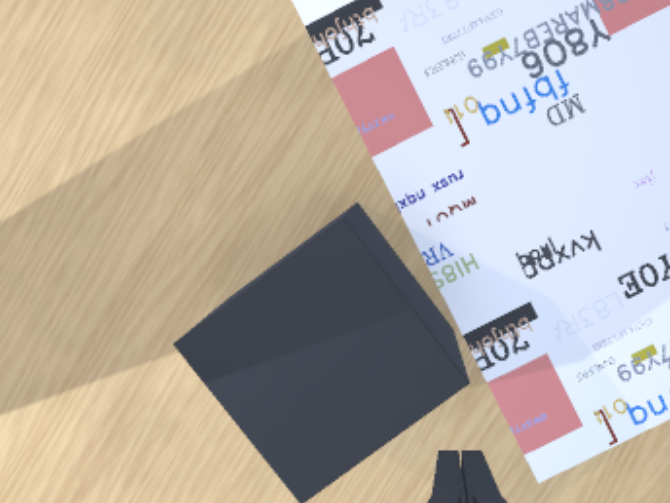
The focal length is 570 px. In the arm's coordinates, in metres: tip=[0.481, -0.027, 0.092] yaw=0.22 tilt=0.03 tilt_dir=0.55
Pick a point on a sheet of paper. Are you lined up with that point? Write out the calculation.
Sheet of paper: at (591, 137)
Where the gripper would land: (436, 357)
Gap right in the picture ≈ 0.084 m
Gap up in the picture ≈ 0.089 m
Picture right, in the arm's axes = (cos(yaw), sin(yaw)) = (cos(0.22), sin(0.22)) = (0.976, 0.218)
Picture up, in the arm's axes = (-sin(yaw), cos(yaw)) = (-0.218, 0.976)
Move = gap right × picture right + gap up × picture up = 0.084 × (0.976, 0.218) + 0.089 × (-0.218, 0.976) = (0.063, 0.105) m
Goal = tip + move = (0.481, -0.027) + (0.063, 0.105) = (0.544, 0.078) m
Distance to move = √(0.063² + 0.105²) = 0.122 m
Lined up (within 0.02 m)? 0.122 ≥ 0.02, so no
